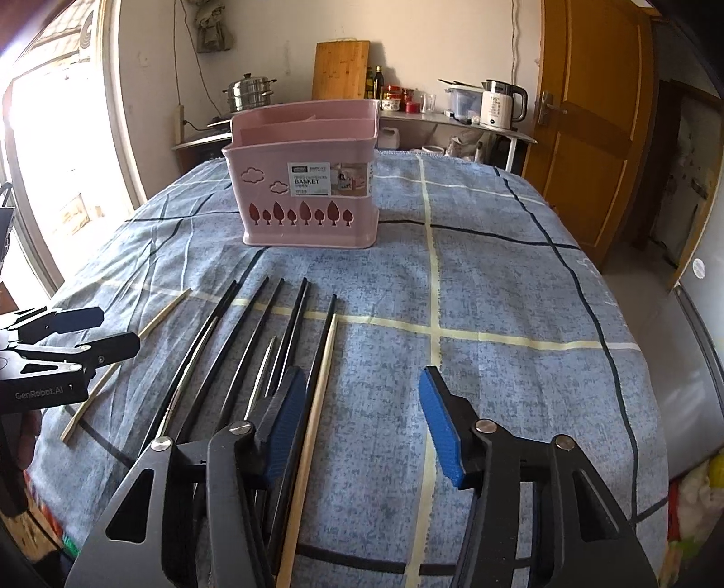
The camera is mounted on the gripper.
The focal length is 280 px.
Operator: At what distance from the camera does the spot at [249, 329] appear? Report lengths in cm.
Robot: 19.8 cm
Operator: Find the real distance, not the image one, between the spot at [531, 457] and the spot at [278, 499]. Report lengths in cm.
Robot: 12.1 cm
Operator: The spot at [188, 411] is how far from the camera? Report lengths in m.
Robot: 0.147 m
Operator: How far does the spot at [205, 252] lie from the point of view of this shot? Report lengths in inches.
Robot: 10.6 in
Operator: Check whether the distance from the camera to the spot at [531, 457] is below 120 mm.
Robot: yes
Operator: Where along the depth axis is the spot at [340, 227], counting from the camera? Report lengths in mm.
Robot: 265 mm
